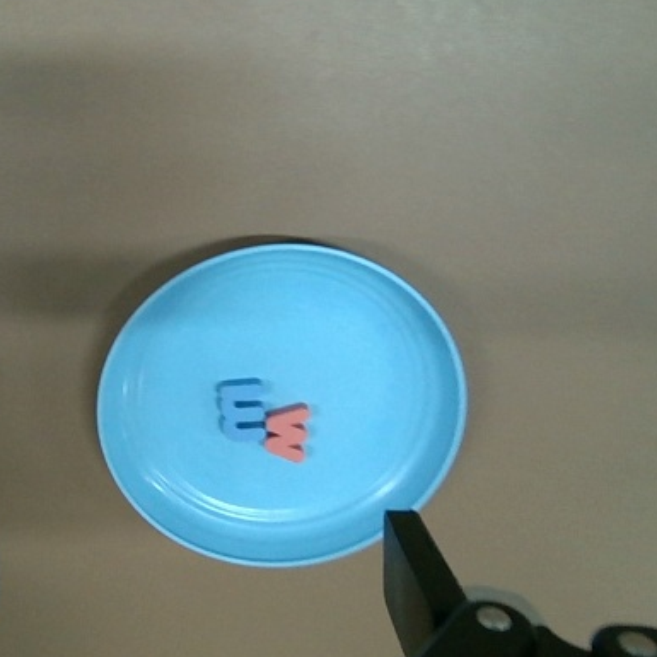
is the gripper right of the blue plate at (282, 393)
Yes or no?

no

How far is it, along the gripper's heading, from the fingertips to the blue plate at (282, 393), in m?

0.20 m

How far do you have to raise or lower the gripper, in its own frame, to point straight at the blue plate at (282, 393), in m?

0.03 m down

